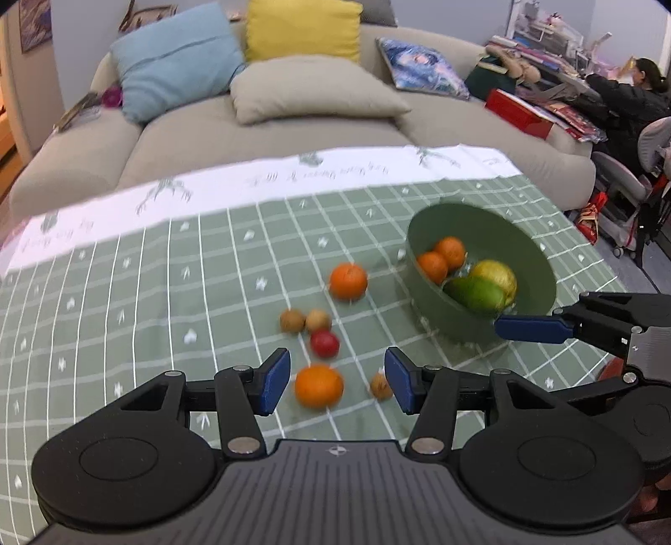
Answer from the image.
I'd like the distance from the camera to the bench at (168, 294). That's 13.7 inches.
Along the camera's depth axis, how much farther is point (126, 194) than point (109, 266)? That's about 4.7 inches.
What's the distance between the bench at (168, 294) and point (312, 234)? They're about 8.4 inches apart.
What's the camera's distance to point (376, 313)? About 14.3 inches from the camera.
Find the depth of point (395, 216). About 19.2 inches from the camera.
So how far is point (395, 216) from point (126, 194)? The distance is about 19.9 inches.
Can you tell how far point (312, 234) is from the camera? About 17.3 inches from the camera.
